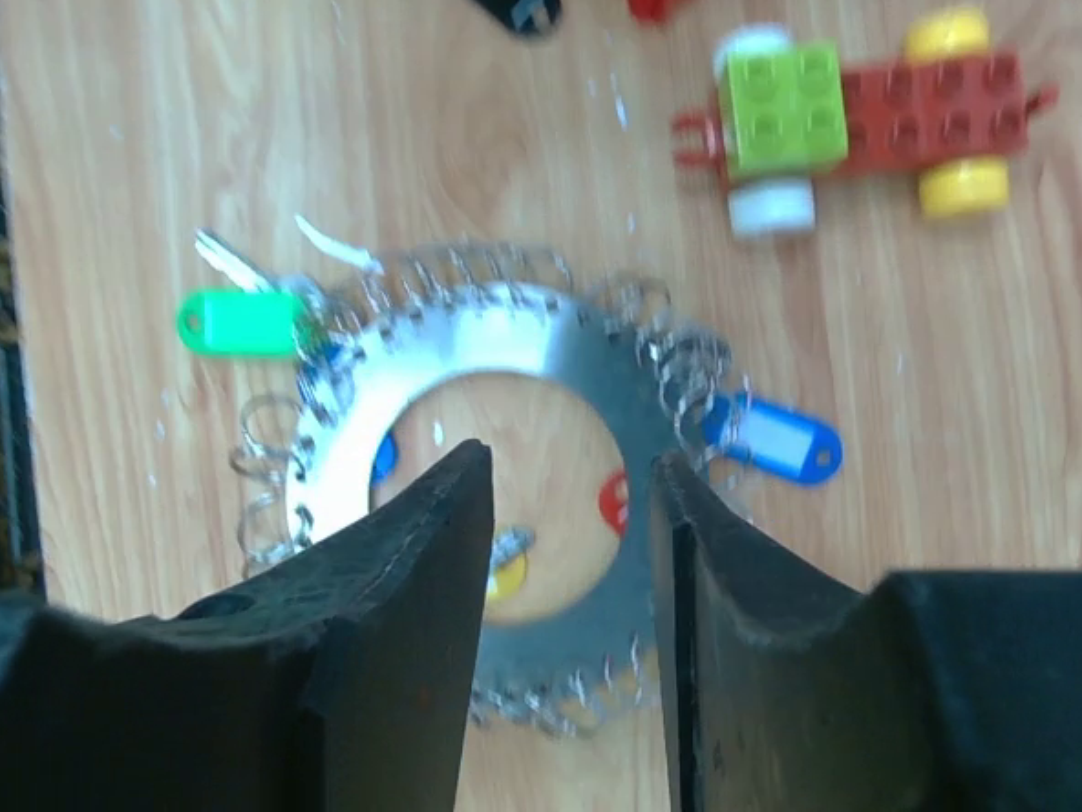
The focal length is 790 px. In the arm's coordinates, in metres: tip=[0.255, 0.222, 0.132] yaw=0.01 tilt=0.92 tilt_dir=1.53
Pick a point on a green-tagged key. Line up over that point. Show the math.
Green-tagged key: at (233, 322)
Spot straight below the gripper: (561, 437)
Offset right in the image ≈ -0.110 m
Offset up in the image ≈ 0.038 m
Image right, in the arm's axes = (cos(yaw), sin(yaw)) = (cos(0.01), sin(0.01)) = (1.000, 0.010)
Image up, in the arm's axes = (-sin(yaw), cos(yaw)) = (-0.010, 1.000)
Move = offset right × image right + offset up × image up = -0.110 × (1.000, 0.010) + 0.038 × (-0.010, 1.000) = (-0.110, 0.037) m
Target = tip + move = (0.255, 0.222) + (-0.110, 0.037) = (0.145, 0.259) m
Length of the move = √((-0.110)² + 0.037²) = 0.116 m
Lined up to begin with (within 0.02 m)? 0.116 ≥ 0.02, so no
